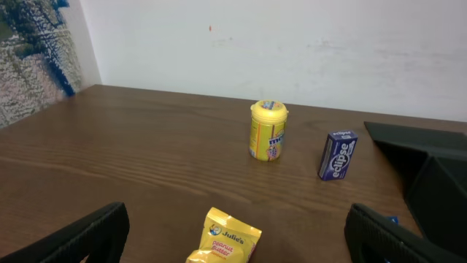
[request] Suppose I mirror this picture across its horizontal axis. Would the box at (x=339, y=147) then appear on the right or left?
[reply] Right
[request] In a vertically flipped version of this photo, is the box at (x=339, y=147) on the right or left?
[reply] Right
